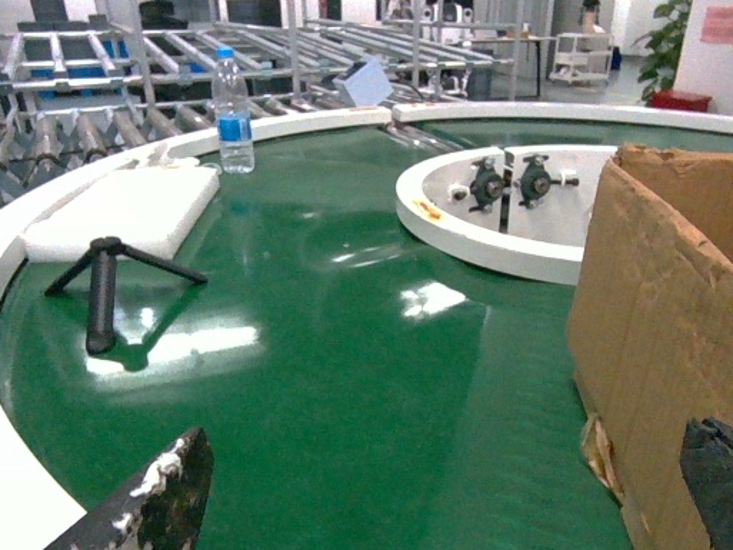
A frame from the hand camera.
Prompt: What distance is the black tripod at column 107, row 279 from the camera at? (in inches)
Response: It's 24.4 in away.

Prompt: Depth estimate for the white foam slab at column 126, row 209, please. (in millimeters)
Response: Around 847 mm.

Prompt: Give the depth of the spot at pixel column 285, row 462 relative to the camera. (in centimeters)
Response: 42.6 cm from the camera.

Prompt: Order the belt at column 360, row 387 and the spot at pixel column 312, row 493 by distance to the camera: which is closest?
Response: The closer one is the spot at pixel column 312, row 493.

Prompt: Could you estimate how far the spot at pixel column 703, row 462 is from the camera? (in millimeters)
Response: 95 mm.

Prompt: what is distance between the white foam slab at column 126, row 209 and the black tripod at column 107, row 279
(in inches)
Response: It's about 10.1 in.

